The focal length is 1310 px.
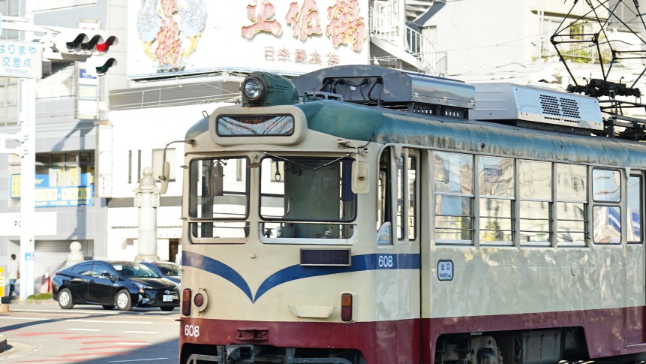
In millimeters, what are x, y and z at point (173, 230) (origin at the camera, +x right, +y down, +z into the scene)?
(-6187, 2024, 54591)

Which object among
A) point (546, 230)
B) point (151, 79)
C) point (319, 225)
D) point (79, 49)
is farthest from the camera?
point (151, 79)

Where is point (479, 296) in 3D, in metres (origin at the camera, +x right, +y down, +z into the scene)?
(1.61, 1.18, 13.37)

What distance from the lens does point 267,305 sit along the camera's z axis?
12.1 m

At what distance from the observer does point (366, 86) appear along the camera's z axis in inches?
544

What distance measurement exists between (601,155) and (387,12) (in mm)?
44369

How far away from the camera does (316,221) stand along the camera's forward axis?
39.7ft

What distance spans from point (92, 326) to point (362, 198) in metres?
17.4

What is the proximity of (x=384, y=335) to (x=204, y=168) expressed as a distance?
7.84 ft

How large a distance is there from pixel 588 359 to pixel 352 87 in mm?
4305

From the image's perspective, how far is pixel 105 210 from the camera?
56.9 metres

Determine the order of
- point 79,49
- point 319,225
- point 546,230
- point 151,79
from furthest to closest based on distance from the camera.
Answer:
1. point 151,79
2. point 79,49
3. point 546,230
4. point 319,225

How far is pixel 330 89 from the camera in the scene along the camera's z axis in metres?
14.1

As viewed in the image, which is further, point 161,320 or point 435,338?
point 161,320

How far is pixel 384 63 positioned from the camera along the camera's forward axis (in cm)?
5961

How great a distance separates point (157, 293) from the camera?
114ft

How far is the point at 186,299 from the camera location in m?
12.8

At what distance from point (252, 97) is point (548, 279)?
409 centimetres

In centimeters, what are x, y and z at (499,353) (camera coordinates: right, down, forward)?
(190, 185, 1402)

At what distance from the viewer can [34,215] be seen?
42.6 metres

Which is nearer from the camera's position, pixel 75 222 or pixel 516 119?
pixel 516 119

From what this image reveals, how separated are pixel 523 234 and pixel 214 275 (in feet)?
11.7

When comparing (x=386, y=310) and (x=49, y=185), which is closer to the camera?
(x=386, y=310)
